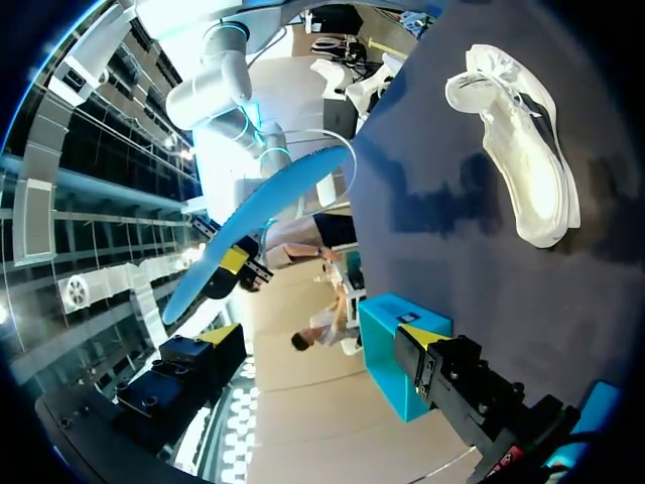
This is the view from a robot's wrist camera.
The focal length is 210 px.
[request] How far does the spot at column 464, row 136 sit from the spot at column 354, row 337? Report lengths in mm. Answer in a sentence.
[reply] The Euclidean distance from the spot at column 354, row 337 to the spot at column 464, row 136 measures 2182 mm.
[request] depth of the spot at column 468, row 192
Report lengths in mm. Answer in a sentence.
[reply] The estimated depth of the spot at column 468, row 192 from the camera is 323 mm.
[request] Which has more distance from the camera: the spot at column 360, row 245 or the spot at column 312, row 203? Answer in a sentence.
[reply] Comparing the spot at column 360, row 245 and the spot at column 312, row 203, the more distant object is the spot at column 312, row 203.
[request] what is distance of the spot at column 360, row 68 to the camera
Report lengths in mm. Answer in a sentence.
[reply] The estimated depth of the spot at column 360, row 68 from the camera is 1582 mm.
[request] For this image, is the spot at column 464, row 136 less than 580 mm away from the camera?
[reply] yes
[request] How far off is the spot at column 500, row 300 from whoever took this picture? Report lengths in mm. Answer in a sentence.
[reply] The spot at column 500, row 300 lies at roughly 274 mm from the camera.
